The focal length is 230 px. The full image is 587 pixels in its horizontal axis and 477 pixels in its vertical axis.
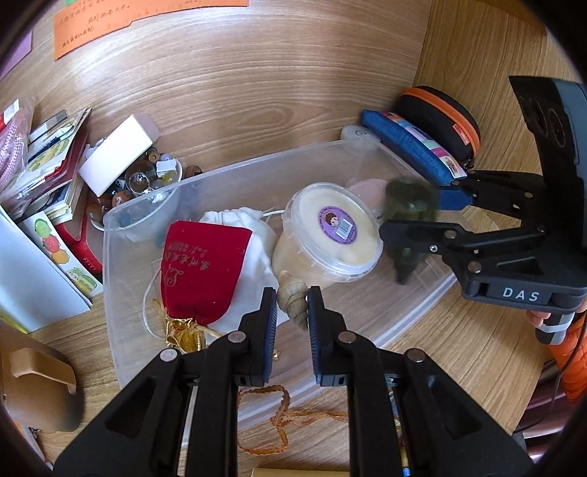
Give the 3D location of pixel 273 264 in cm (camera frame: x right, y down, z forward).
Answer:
(-1.3, 1.9, 15.4)

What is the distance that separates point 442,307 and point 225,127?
31.3 cm

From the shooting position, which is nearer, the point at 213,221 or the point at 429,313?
the point at 213,221

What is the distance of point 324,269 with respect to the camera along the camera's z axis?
0.126 m

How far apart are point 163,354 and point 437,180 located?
31.3 centimetres

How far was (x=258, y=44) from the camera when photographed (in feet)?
0.584

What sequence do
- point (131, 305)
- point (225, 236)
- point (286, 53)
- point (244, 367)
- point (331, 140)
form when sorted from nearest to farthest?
point (244, 367), point (225, 236), point (131, 305), point (286, 53), point (331, 140)

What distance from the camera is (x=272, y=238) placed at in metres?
0.165

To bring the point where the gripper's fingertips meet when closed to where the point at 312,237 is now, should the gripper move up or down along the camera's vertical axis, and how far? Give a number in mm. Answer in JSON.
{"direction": "up", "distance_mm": 35}

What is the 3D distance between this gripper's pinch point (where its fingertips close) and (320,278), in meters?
0.020

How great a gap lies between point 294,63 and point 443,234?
0.251 meters

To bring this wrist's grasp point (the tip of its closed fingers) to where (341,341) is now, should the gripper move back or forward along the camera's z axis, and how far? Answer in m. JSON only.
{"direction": "back", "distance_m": 0.057}

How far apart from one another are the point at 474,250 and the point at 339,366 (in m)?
0.088

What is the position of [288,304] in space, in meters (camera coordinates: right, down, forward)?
(-0.003, 0.036, 0.116)

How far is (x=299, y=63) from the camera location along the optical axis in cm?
21.8

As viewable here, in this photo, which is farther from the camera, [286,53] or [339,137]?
[339,137]

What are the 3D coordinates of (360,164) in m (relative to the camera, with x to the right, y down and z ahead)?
(0.076, -0.082, 0.237)

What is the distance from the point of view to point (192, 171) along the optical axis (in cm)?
24.9

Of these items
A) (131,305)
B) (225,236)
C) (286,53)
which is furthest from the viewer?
(286,53)

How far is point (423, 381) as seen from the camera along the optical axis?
50 millimetres

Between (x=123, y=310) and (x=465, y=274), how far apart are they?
0.250 meters

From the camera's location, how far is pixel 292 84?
0.238 metres

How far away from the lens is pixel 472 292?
76 millimetres

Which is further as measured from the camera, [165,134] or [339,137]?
[339,137]

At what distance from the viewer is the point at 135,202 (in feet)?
0.455

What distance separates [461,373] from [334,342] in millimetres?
181

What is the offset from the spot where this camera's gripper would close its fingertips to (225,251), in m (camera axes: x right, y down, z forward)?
(-0.041, -0.026, 0.002)
